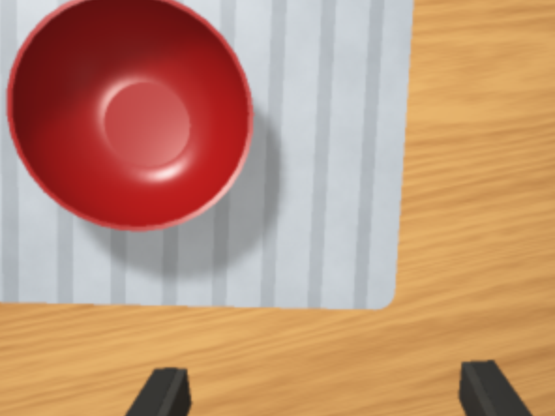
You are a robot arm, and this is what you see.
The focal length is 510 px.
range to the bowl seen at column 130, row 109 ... 38.0 cm
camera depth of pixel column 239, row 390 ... 38.7 cm
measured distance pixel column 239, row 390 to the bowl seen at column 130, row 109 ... 22.2 cm
